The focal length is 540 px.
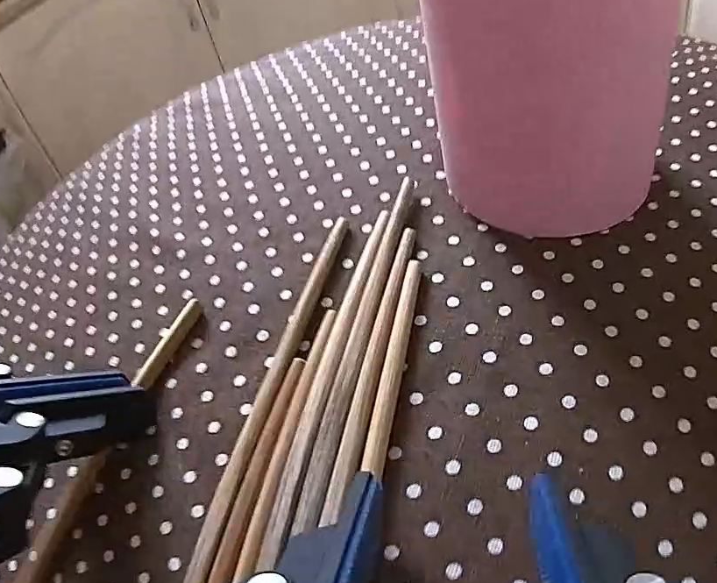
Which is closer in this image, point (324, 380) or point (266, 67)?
point (324, 380)

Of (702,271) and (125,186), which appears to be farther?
(125,186)

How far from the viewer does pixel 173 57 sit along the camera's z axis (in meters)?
1.028

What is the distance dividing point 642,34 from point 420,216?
0.329ft

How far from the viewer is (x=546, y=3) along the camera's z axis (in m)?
0.112

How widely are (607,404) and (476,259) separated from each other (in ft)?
0.214

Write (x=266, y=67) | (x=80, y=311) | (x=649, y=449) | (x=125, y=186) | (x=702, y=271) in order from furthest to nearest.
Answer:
(x=266, y=67) > (x=125, y=186) > (x=80, y=311) > (x=702, y=271) > (x=649, y=449)

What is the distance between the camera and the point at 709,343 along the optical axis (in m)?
0.133

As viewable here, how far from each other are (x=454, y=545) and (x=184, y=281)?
0.460ft

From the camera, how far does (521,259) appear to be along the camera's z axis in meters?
0.169

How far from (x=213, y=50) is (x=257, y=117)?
0.930 m

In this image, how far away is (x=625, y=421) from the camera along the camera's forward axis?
12.6cm

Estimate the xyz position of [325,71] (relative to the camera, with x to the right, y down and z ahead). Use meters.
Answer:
(-0.022, -0.125, 0.291)

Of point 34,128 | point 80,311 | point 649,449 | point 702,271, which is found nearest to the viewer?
point 649,449

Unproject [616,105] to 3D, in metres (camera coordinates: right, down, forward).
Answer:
(0.071, -0.055, 0.135)

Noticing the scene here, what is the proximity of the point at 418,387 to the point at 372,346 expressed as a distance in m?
0.019

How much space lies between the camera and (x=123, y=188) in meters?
0.267

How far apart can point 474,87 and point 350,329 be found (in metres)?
0.080

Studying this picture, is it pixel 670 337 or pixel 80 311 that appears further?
pixel 80 311

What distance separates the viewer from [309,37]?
1.128 m

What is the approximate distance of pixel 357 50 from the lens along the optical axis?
30.2 cm

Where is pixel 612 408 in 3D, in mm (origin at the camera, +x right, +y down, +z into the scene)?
(67, 30, 129)

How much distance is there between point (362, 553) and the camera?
91 mm
